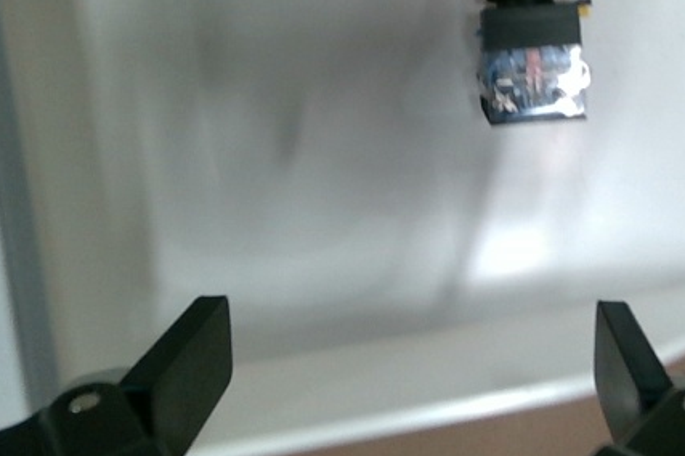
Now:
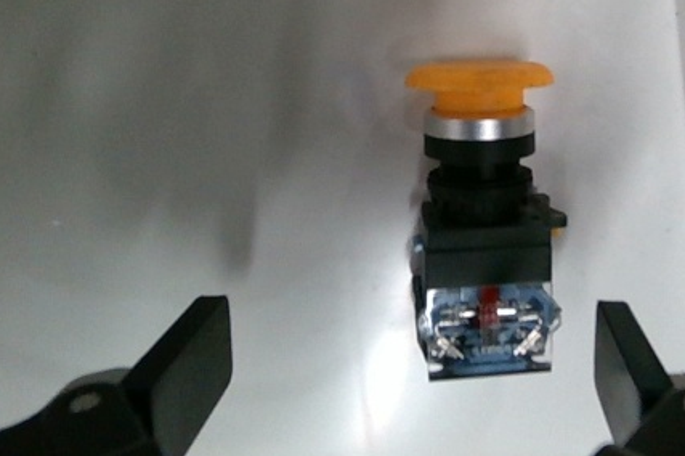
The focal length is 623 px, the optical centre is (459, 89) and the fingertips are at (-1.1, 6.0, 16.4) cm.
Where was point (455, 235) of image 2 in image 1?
[504, 11]
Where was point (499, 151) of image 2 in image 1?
out of view
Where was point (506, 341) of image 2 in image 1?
[549, 94]
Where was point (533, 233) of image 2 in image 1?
[564, 7]
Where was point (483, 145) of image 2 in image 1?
out of view
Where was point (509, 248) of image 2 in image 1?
[546, 18]
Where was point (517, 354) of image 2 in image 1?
[558, 106]
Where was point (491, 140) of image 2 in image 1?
out of view
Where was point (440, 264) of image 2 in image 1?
[494, 33]
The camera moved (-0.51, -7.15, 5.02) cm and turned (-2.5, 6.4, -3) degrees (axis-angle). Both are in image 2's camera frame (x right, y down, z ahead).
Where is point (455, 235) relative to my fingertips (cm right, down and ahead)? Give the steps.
Same point in image 1: (504, 11)
Lens distortion: small
Without the rotation = (504, 11) rotated by (2.5, -6.4, 3) degrees = (439, -16)
Shift in y = -16 - 235 = -251 px
Pixels from centre = -16 - 89 = -105 px
Depth = (focal length × move down - pixels from centre × move ahead) / shift = (623 × (-7.15) - (-105) × 5.02) / (-251) = (-4454.45 - (-527.1)) / (-251) = -3927.35 / (-251) = 15.6 cm
Right of the camera = (x - centre x) × depth / focal length = (455 - 459) × 15.6 / 623 = -0.1 cm
Down from the camera = (y - centre y) × depth / focal length = (235 - 89) × 15.6 / 623 = 3.7 cm
From the fingertips = (right, down, depth) - fingertips = (-0.1, 3.7, 15.6) - (-1.1, 6.0, 16.4) = (1.0, -2.3, -0.8) cm
Between the fingers? no
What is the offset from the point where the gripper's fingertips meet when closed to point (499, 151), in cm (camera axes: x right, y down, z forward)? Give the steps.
Same point in image 1: out of view, so can't triangulate
Depth by eye ≈ 15.6 cm
Right of the camera = (x - centre x) × depth / focal length = (499 - 459) × 15.6 / 623 = 1.0 cm
Down from the camera = (y - centre y) × depth / focal length = (151 - 89) × 15.6 / 623 = 1.6 cm
From the fingertips = (right, down, depth) - fingertips = (1.0, 1.6, 15.6) - (-1.1, 6.0, 16.4) = (2.1, -4.4, -0.8) cm
Between the fingers? no
